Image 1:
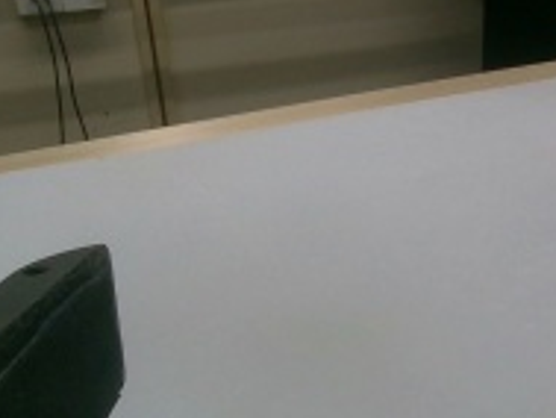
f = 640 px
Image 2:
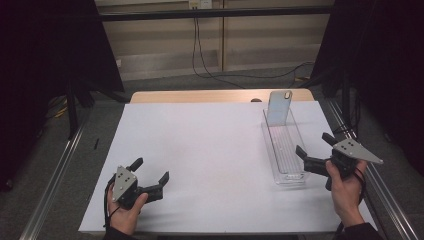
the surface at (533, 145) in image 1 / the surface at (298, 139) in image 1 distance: 16 cm
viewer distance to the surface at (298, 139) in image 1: 43 cm
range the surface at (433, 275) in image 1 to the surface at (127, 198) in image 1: 18 cm
